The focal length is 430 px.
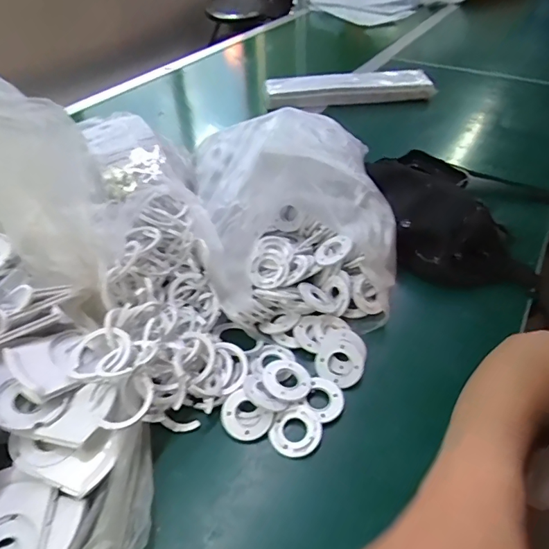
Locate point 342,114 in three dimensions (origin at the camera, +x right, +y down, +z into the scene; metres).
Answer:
(0.165, -0.391, 1.042)

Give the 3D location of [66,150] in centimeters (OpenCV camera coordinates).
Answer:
(-22.4, -13.3, 45.8)

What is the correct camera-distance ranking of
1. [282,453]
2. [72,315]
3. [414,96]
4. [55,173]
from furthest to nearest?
[414,96] > [55,173] > [72,315] > [282,453]

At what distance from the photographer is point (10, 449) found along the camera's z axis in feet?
1.08

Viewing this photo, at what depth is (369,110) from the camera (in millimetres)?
993

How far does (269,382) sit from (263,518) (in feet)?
0.35

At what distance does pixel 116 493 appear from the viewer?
1.026 feet

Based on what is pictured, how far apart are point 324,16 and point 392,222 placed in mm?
2238

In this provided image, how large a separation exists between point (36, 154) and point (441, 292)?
477 millimetres

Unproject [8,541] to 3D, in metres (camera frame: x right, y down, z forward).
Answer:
(-0.191, 0.192, 0.306)

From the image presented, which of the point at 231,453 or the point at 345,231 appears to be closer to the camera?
the point at 231,453

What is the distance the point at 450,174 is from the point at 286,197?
12.09 inches

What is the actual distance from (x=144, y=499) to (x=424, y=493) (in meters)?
0.21

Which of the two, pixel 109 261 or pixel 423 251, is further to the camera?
pixel 423 251

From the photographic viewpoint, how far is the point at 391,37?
207.3 cm

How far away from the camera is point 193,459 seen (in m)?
0.36

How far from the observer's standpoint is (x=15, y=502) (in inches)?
12.65

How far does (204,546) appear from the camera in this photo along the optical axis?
1.016 ft

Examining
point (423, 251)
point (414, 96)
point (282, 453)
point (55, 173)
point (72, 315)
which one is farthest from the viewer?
point (414, 96)

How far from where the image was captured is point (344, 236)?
480 mm

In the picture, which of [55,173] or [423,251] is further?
[423,251]

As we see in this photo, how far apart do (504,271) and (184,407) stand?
0.40 meters

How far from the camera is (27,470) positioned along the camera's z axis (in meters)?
0.33
